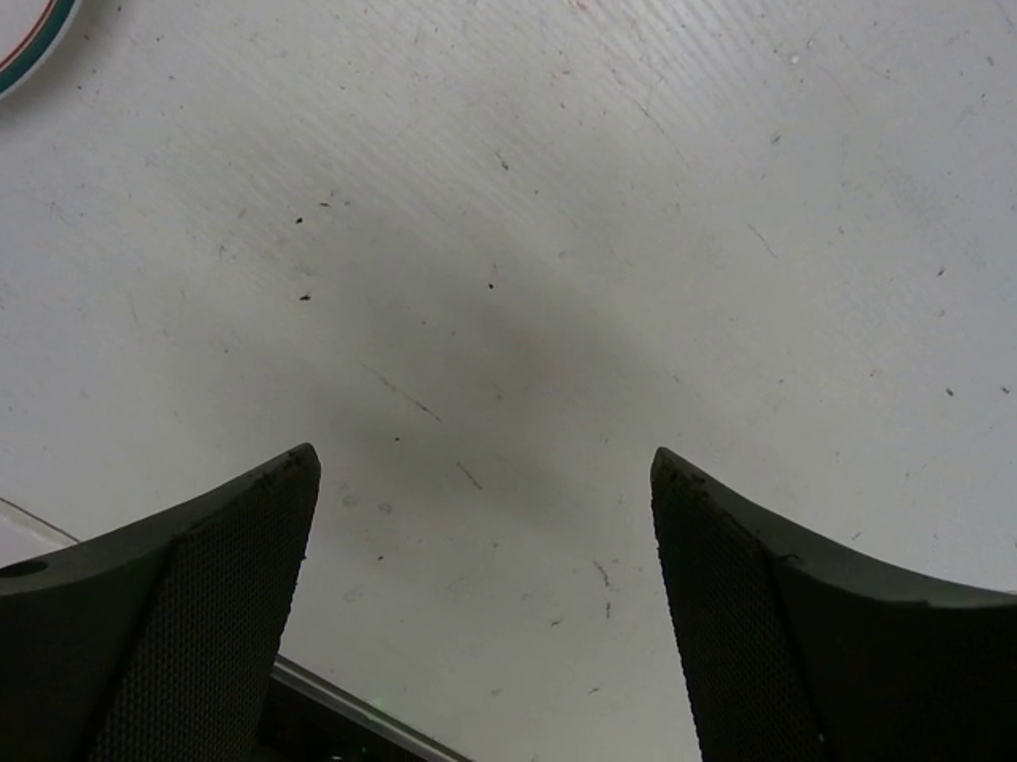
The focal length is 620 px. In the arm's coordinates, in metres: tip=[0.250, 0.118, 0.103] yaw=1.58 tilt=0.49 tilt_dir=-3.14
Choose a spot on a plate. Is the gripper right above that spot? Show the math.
Plate: pixel (34, 24)
Where the gripper would land: (492, 336)
Offset right in the picture ≈ -0.133 m
Offset up in the picture ≈ 0.101 m
Picture right, in the arm's axes = (cos(yaw), sin(yaw)) = (cos(1.58), sin(1.58)) = (-0.009, 1.000)
Picture up, in the arm's axes = (-sin(yaw), cos(yaw)) = (-1.000, -0.009)
Move = offset right × picture right + offset up × picture up = -0.133 × (-0.009, 1.000) + 0.101 × (-1.000, -0.009) = (-0.100, -0.134) m
Target = tip + move = (0.250, 0.118) + (-0.100, -0.134) = (0.150, -0.016) m
Distance to move = √((-0.100)² + (-0.134)²) = 0.167 m
Lined up (within 0.02 m)? 0.167 ≥ 0.02, so no
